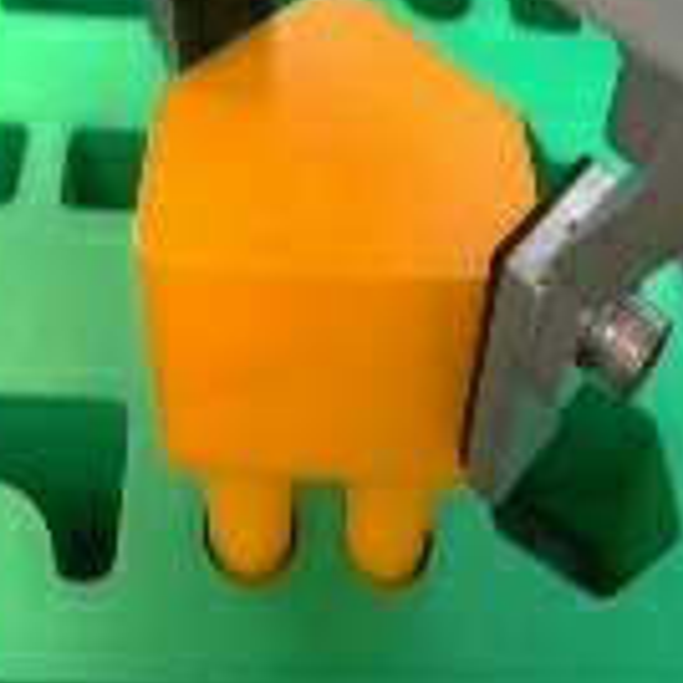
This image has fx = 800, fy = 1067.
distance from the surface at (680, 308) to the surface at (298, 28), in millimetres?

About 139 millimetres.

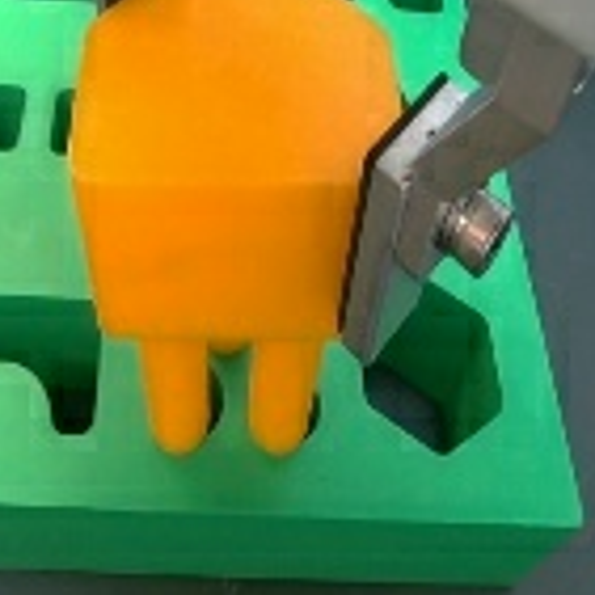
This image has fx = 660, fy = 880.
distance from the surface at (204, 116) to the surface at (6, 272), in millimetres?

About 126 millimetres.

